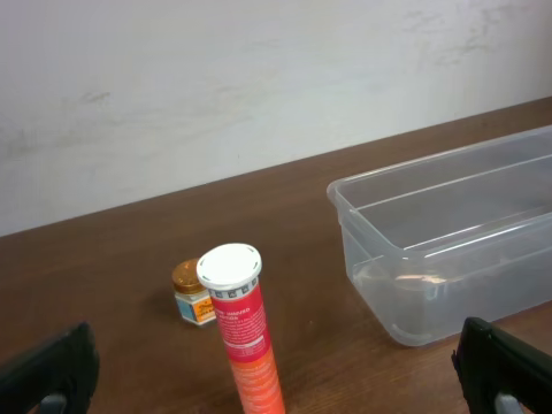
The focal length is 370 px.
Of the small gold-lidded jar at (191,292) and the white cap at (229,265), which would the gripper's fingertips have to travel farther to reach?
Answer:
The small gold-lidded jar.
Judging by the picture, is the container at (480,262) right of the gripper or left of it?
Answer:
Right.
